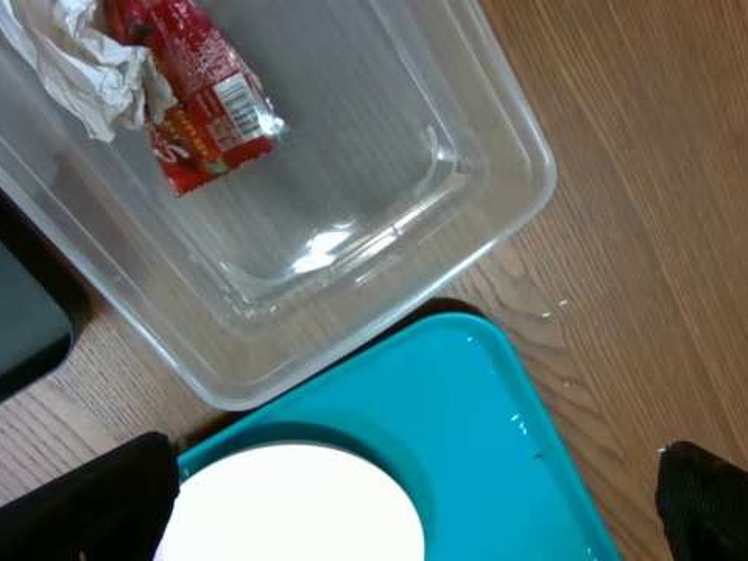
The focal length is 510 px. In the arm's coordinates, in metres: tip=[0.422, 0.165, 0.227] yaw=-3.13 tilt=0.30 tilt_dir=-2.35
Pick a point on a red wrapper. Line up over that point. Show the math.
Red wrapper: at (211, 134)
Where the gripper would land: (336, 248)
Gap right in the picture ≈ -0.064 m
Gap up in the picture ≈ 0.067 m
Picture right, in the arm's axes = (cos(yaw), sin(yaw)) = (cos(-3.13), sin(-3.13)) = (-1.000, -0.012)
Picture up, in the arm's axes = (-sin(yaw), cos(yaw)) = (0.012, -1.000)
Move = gap right · picture right + gap up · picture up = -0.064 · (-1.000, -0.012) + 0.067 · (0.012, -1.000) = (0.065, -0.066) m
Goal = tip + move = (0.422, 0.165) + (0.065, -0.066) = (0.487, 0.099) m
Distance to move = √(0.065² + (-0.066)²) = 0.093 m
Lined up before moving (within 0.02 m)? 0.093 ≥ 0.02, so no
